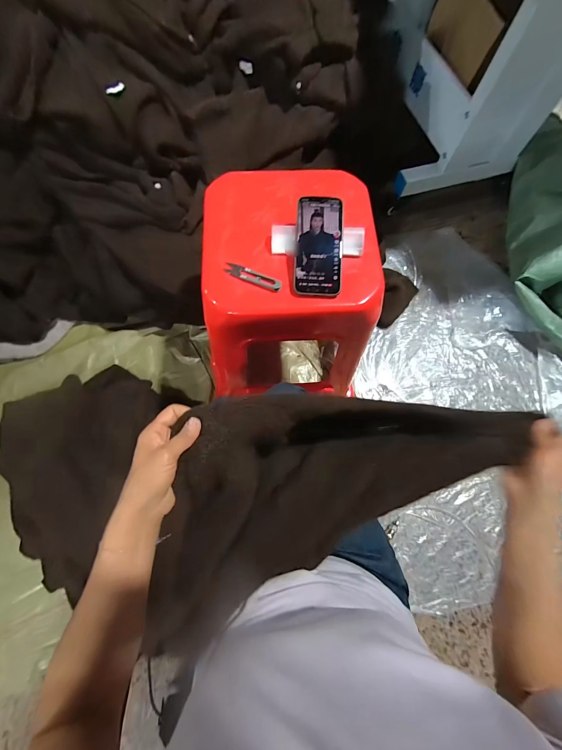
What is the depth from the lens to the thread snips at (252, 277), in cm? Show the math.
Edge pixels: (225, 266), (280, 289)
Real size across the line of sight ≈ 9.7 cm
Size in the image = √((280 - 225)² + (289 - 266)²) = 60 px
Focal length ≈ 290 px
Distance from the camera = focal length · real size / size in the image = 290 · 9.7 / 60 = 46.9 cm
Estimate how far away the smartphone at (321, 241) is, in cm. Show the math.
Edge pixels: (320, 197), (316, 296)
Real size across the line of sight ≈ 15.8 cm
Size in the image = √((320 - 316)² + (296 - 197)²) = 99 px
Distance from the camera = focal length · real size / size in the image = 290 · 15.8 / 99 = 46.3 cm
